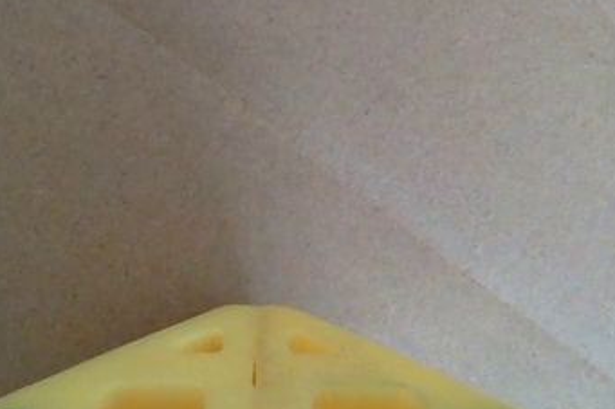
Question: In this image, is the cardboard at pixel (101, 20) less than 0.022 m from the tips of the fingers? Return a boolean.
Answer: false

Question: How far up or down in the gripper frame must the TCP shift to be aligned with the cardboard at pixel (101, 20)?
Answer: up 0.044 m

